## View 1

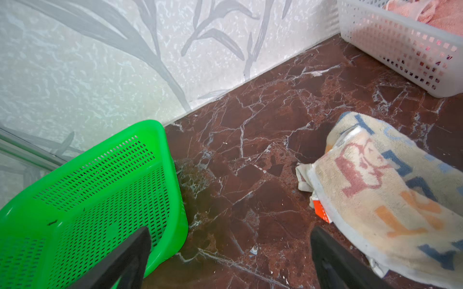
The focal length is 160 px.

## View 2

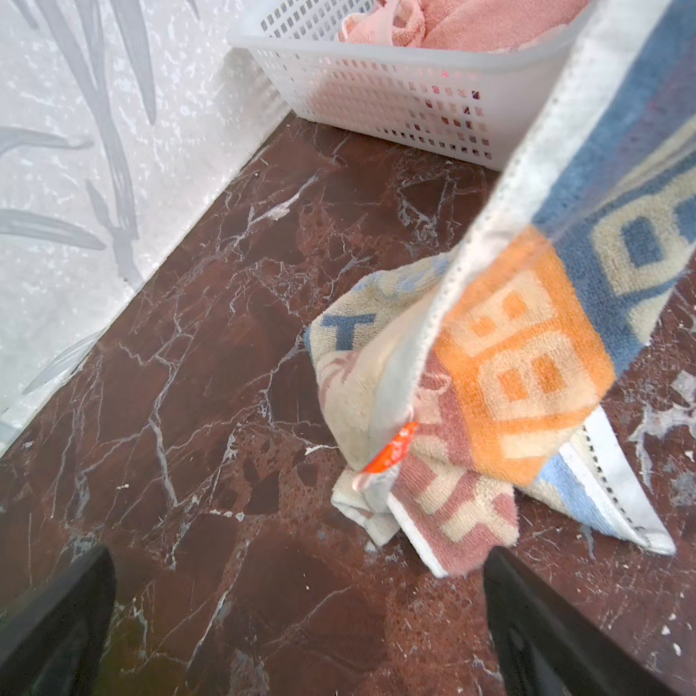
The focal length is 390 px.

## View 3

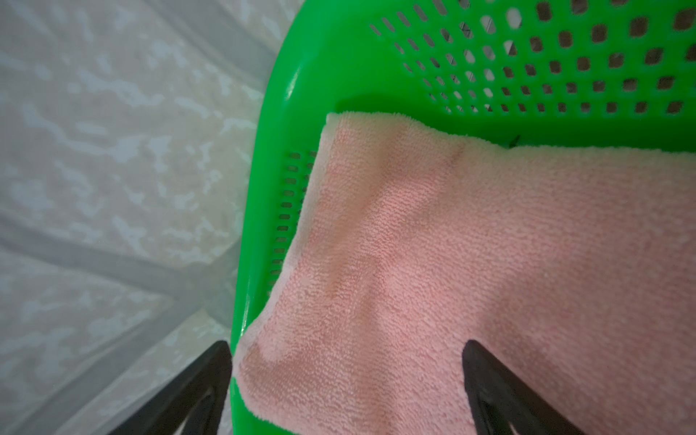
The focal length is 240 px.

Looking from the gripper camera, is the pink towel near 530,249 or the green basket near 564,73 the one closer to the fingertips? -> The pink towel
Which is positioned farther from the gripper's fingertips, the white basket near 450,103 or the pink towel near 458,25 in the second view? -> The pink towel
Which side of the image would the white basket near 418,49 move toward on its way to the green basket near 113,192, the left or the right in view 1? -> Left
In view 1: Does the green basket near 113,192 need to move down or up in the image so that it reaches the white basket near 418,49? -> Up
